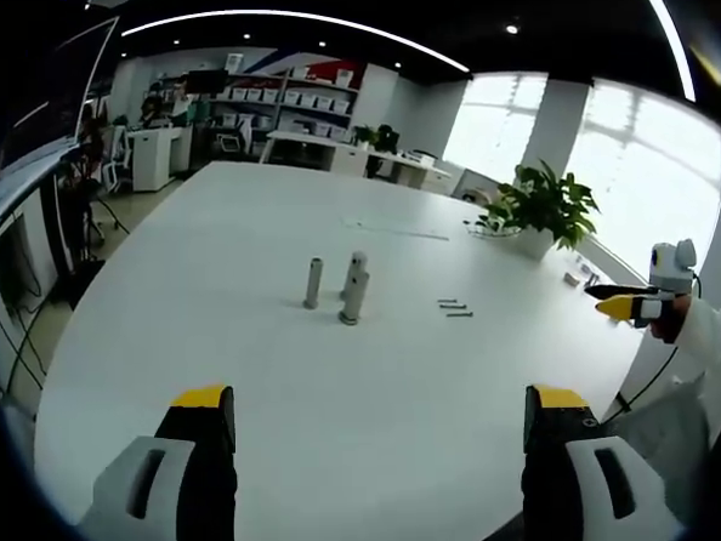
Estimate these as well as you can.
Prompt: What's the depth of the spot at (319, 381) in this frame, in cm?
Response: 22 cm

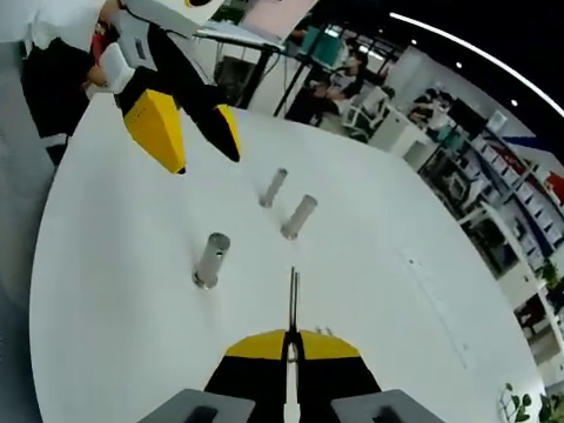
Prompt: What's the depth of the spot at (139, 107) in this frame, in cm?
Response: 11 cm

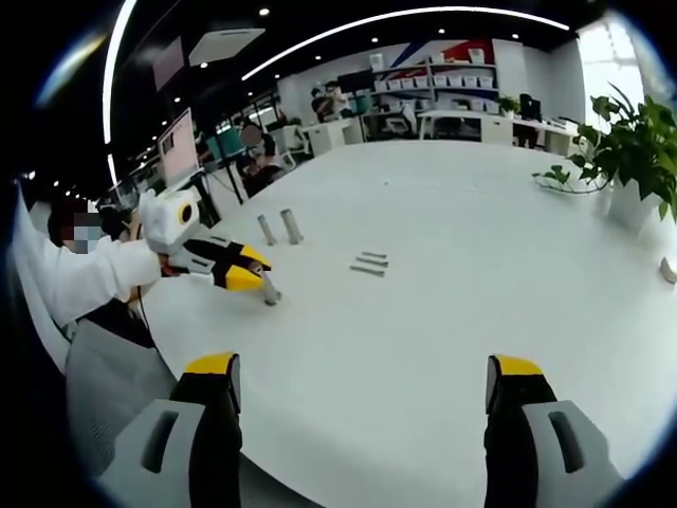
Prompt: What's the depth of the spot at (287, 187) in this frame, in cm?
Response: 71 cm

